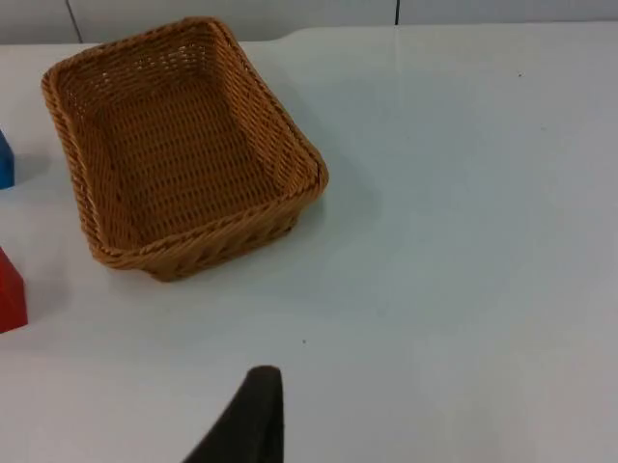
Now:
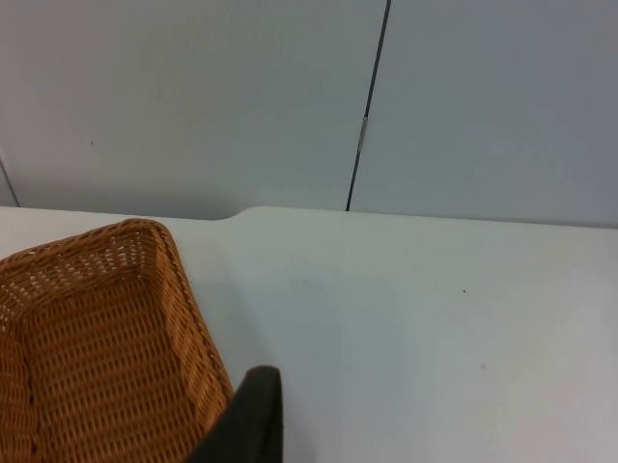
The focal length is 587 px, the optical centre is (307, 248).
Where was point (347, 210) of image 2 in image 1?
[395, 25]
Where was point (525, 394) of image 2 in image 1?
[588, 145]
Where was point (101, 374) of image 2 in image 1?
[175, 146]
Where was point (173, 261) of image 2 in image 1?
[233, 45]
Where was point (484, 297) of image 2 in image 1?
[540, 78]
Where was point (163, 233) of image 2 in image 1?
[221, 25]
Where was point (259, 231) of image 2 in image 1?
[310, 47]
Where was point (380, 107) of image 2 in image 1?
out of view
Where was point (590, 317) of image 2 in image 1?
out of view
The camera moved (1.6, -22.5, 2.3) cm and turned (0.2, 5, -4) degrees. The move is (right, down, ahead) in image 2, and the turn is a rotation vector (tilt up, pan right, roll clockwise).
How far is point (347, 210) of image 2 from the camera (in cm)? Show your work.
Match in image 1: (395, 25)
Lens distortion: small
Corrected for the turn = (395, 25) rotated by (-0.2, -5, 4) degrees = (358, 34)
Shift in y = 34 - 210 = -176 px
Pixels from centre = 34 - 248 = -214 px
Depth = (focal length * move down - pixels from centre * move ahead) / shift = (587 * (-22.5) - (-214) * 2.3) / (-176) = (-13207.5 - (-492.2)) / (-176) = -12715.3 / (-176) = 72.2 cm
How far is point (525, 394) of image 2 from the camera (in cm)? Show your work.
Match in image 1: (588, 145)
Lens distortion: small
Corrected for the turn = (588, 145) rotated by (-0.2, -5, 4) degrees = (533, 168)
Shift in y = 168 - 394 = -226 px
Pixels from centre = 168 - 248 = -80 px
Depth = (focal length * move down - pixels from centre * move ahead) / shift = (587 * (-22.5) - (-80) * 2.3) / (-226) = (-13207.5 - (-184)) / (-226) = -13023.5 / (-226) = 57.6 cm
